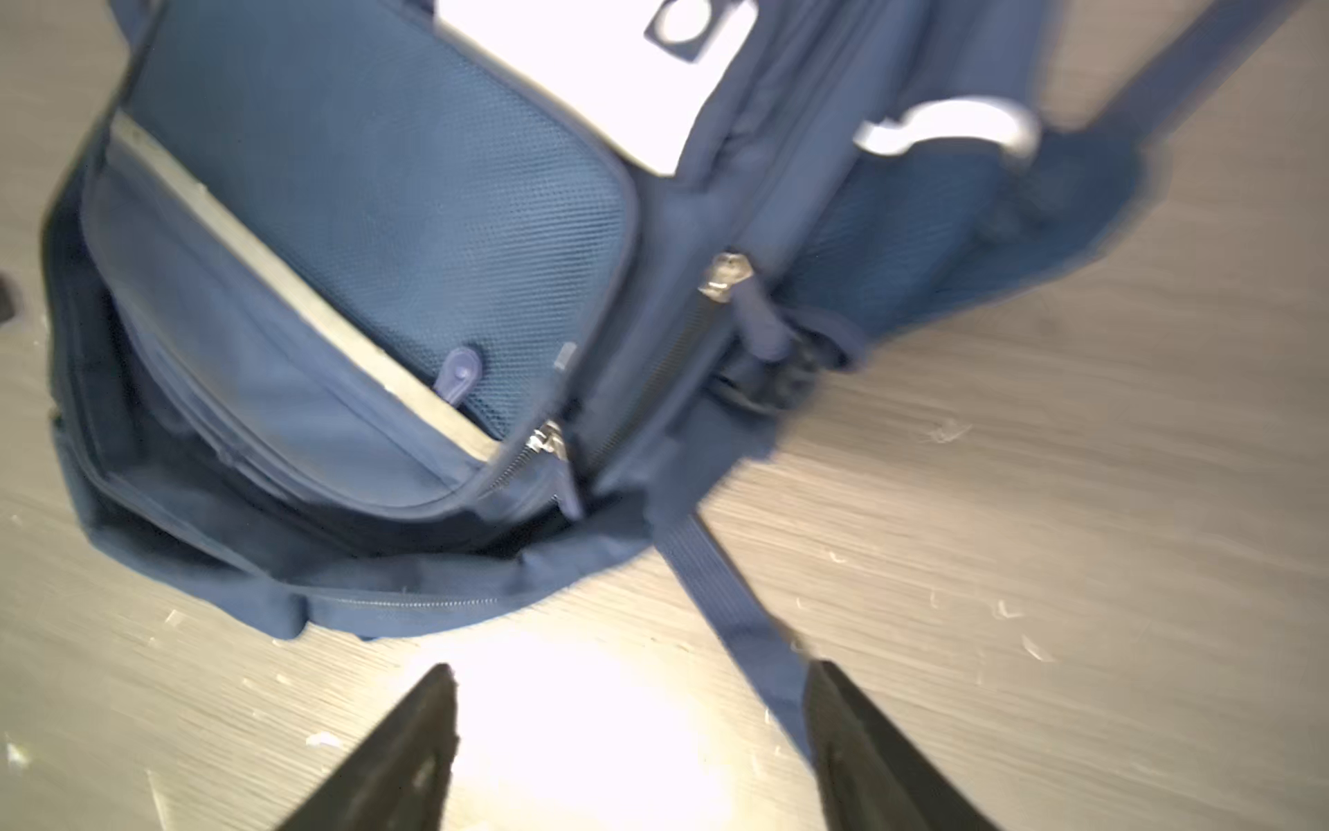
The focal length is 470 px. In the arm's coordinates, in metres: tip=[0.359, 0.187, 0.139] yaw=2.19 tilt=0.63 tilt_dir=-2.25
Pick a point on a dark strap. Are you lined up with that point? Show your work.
Dark strap: at (727, 613)
Going straight down, the gripper lands at: (702, 575)
Offset right in the image: about 0.010 m
Offset up in the image: about -0.015 m
Image right, in the arm's axes = (cos(yaw), sin(yaw)) = (cos(2.19), sin(2.19)) = (-0.580, 0.814)
Image up, in the arm's axes = (-sin(yaw), cos(yaw)) = (-0.814, -0.580)
Move = offset right * image right + offset up * image up = 0.010 * (-0.580, 0.814) + (-0.015) * (-0.814, -0.580) = (0.006, 0.017) m
Target = tip + move = (0.359, 0.187) + (0.006, 0.017) = (0.365, 0.204) m
Length of the move = sqrt(0.006^2 + 0.017^2) = 0.018 m
Lined up (within 0.02 m)? 0.018 < 0.02, so yes
